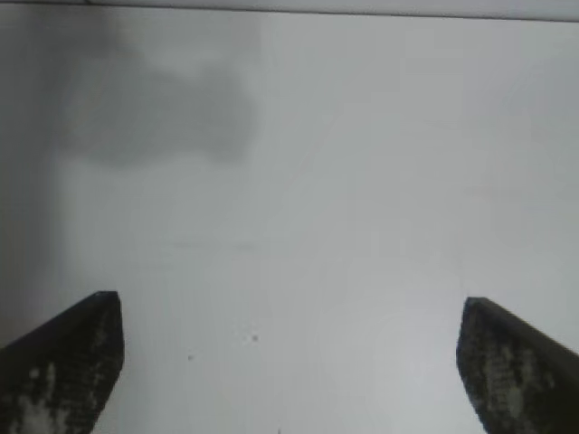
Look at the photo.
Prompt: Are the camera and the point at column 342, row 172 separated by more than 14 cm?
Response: yep

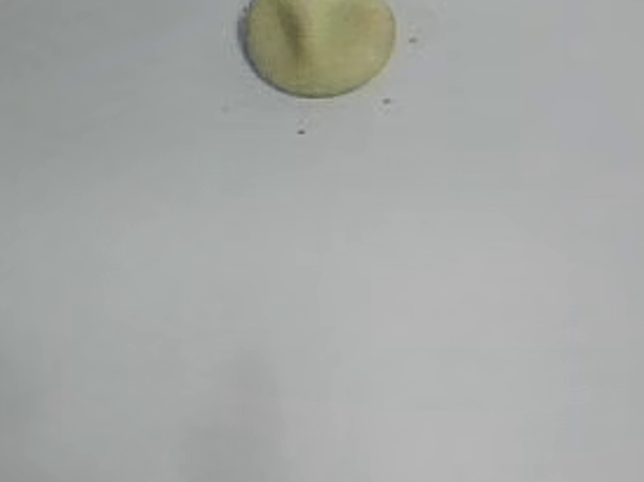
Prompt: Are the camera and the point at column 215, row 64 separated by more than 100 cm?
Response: nope

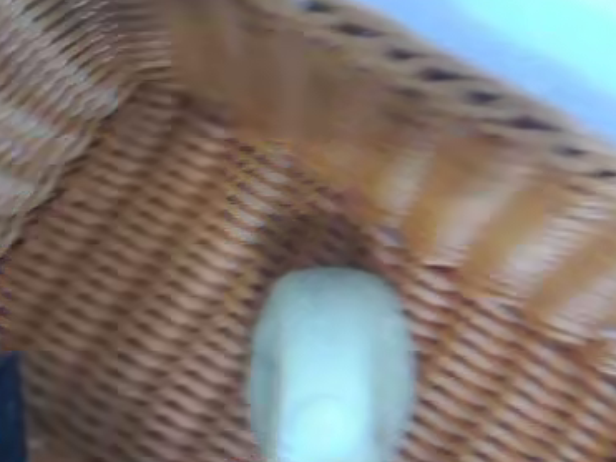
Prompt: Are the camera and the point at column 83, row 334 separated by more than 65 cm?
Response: nope

